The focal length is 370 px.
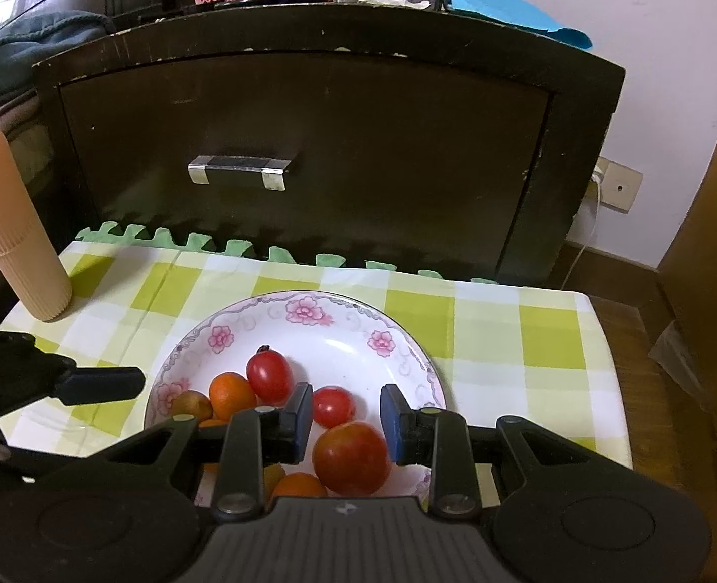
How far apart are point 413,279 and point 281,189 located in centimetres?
13.2

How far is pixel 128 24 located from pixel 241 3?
0.995 ft

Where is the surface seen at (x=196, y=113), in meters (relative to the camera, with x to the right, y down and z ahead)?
(-0.134, -0.150, 0.267)

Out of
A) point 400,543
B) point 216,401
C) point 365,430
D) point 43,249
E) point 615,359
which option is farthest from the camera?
point 615,359

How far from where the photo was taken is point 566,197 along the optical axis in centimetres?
24.8

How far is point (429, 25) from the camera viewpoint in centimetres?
18.9

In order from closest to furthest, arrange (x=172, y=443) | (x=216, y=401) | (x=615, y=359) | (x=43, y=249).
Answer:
(x=172, y=443), (x=216, y=401), (x=43, y=249), (x=615, y=359)

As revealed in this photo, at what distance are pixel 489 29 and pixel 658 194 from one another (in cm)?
65.6

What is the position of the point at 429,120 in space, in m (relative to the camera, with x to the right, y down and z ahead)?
(0.050, -0.120, 0.240)

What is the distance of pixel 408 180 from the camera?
0.907ft

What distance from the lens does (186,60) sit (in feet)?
0.764

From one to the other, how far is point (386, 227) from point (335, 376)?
13.2 cm

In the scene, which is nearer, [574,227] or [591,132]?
[591,132]

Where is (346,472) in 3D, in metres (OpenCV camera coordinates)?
(-0.006, 0.091, 0.173)

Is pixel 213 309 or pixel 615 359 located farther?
pixel 615 359

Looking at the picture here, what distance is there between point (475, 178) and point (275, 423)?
0.756ft

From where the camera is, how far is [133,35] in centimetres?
21.5

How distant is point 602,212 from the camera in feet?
2.077

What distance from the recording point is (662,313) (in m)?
0.623

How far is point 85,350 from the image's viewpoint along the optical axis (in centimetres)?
26.0

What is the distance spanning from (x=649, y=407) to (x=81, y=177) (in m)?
0.997

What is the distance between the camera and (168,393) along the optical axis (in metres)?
0.215

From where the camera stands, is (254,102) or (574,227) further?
(574,227)
